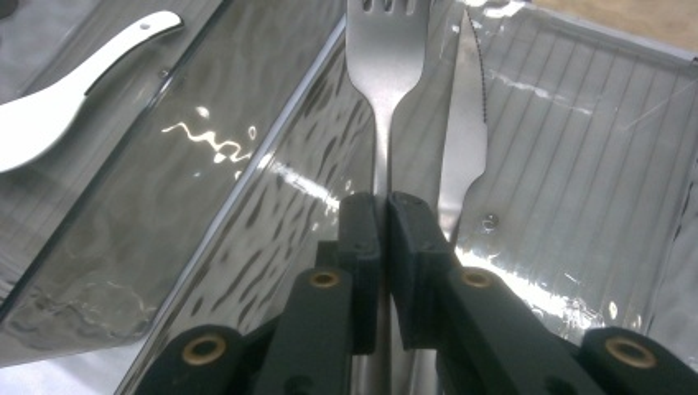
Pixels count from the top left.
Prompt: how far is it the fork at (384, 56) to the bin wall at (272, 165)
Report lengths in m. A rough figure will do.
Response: The distance is about 0.04 m.

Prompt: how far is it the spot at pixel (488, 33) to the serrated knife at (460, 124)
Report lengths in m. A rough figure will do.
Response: The distance is about 0.06 m.

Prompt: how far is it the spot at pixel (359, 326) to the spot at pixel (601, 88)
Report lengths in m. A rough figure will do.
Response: The distance is about 0.19 m.

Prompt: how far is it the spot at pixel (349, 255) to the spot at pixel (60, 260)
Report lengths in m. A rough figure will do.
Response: The distance is about 0.09 m.

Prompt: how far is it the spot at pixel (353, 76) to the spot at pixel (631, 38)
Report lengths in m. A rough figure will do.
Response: The distance is about 0.19 m.

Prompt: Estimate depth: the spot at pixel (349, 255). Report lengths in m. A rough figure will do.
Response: Roughly 0.08 m from the viewpoint.

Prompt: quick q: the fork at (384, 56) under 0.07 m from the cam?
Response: no

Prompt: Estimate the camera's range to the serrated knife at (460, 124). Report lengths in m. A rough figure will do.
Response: Close to 0.18 m.

